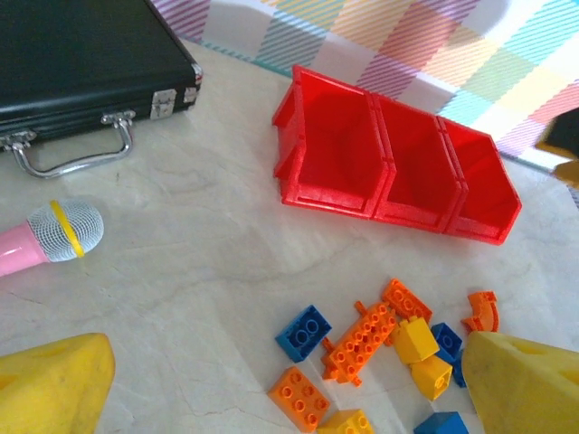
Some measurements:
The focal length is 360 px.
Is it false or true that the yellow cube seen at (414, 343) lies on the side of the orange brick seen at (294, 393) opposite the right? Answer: false
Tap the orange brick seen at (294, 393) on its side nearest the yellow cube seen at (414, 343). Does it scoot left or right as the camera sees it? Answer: left
